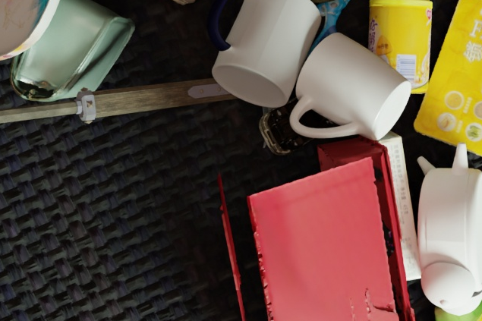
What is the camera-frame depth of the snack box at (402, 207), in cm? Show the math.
Edges: (389, 133), (417, 279)
Actual size parallel to the image plane: about 16.0 cm
Apparent size = sqrt((417 - 389)^2 + (279 - 133)^2) = 149 px
Focal length: about 700 px
Depth = focal length * actual size / apparent size = 700 * 16.0 / 149 = 75.2 cm
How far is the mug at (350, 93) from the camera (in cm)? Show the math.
Edges: (295, 87), (412, 87)
Actual size parallel to the image plane: about 11.4 cm
Apparent size = 412 - 295 = 117 px
Depth = focal length * actual size / apparent size = 700 * 11.4 / 117 = 68.2 cm
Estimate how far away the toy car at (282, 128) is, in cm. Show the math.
Edges: (267, 148), (324, 117)
Actual size parallel to the image plane: about 6.8 cm
Apparent size = sqrt((324 - 267)^2 + (148 - 117)^2) = 65 px
Depth = focal length * actual size / apparent size = 700 * 6.8 / 65 = 73.2 cm
